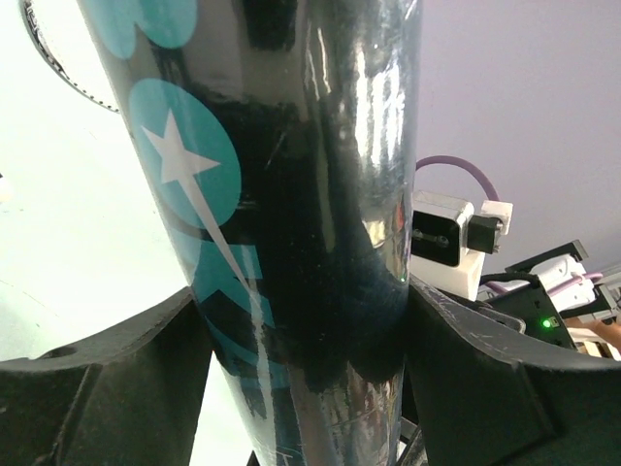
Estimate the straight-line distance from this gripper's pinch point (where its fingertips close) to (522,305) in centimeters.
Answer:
20.5

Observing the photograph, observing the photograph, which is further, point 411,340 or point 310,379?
point 411,340

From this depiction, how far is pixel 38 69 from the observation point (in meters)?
0.452

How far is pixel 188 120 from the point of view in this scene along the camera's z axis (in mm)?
63

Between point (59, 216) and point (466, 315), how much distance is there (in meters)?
0.424

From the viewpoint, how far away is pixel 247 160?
0.212ft

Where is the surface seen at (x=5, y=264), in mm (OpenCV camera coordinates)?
(-276, 25, 335)

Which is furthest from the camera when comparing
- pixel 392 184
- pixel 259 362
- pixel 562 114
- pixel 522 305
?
pixel 562 114

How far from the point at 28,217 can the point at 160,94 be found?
39.7 centimetres

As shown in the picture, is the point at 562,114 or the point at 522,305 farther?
the point at 562,114

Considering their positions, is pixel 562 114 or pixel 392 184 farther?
pixel 562 114

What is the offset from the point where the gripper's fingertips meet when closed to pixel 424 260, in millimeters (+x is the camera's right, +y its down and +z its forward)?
(80, 0, 116)

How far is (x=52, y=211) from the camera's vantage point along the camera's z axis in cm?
38.8

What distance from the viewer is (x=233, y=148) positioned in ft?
0.209

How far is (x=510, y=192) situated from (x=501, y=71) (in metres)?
0.206

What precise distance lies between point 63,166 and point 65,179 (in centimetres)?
1.7

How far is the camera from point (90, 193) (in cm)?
42.9

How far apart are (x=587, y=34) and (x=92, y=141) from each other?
2.166ft

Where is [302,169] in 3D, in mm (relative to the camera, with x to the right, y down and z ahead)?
(-2, -11, 65)

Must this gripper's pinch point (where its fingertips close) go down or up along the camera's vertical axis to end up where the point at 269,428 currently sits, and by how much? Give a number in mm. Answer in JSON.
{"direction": "down", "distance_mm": 43}

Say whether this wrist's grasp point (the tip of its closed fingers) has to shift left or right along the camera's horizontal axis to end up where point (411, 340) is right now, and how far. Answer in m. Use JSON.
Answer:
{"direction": "right", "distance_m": 0.035}

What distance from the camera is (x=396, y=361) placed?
11.8 cm

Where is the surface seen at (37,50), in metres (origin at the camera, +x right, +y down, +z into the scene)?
(-0.341, -0.228, 0.463)

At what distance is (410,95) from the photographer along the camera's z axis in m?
0.070

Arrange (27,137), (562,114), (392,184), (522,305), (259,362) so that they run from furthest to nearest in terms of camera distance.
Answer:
1. (562,114)
2. (27,137)
3. (522,305)
4. (259,362)
5. (392,184)

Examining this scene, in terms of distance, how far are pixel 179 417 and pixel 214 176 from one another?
0.239ft

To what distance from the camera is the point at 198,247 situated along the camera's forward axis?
0.269ft
